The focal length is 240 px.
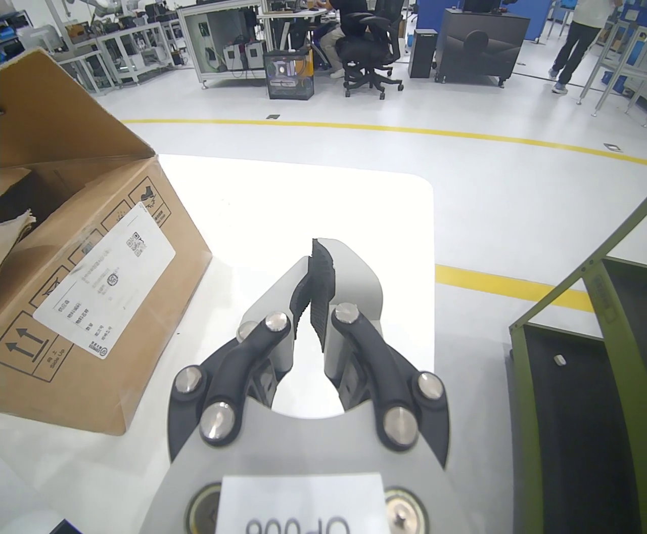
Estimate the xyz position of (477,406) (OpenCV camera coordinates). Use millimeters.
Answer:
(499, 461, 706)

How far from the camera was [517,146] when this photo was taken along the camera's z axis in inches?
66.89

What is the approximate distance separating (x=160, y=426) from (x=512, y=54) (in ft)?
12.53

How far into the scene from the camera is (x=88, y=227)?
188 millimetres

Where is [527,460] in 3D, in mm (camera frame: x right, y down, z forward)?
(518, 496, 521)

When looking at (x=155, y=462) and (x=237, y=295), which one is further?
(x=237, y=295)

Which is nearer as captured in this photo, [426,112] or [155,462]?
[155,462]

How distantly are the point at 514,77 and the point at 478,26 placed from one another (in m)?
1.01

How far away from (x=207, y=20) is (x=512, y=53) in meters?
3.40

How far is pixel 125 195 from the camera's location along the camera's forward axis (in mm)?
220

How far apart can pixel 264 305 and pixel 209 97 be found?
3.62 metres

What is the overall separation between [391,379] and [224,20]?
4047mm

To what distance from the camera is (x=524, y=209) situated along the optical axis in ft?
4.14

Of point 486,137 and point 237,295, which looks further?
point 486,137

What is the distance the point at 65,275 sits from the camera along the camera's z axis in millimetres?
172

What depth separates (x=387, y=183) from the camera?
1.481 ft

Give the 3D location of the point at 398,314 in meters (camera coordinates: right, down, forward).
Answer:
(0.097, 0.068, 0.283)

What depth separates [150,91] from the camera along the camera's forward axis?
3322 mm

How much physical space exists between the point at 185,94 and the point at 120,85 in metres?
1.82

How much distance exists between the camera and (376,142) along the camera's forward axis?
1.85m

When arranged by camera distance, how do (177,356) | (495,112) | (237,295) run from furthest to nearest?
(495,112), (237,295), (177,356)

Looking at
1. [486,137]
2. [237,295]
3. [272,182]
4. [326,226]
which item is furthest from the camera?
[486,137]

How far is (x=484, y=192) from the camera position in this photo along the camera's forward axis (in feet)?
4.52
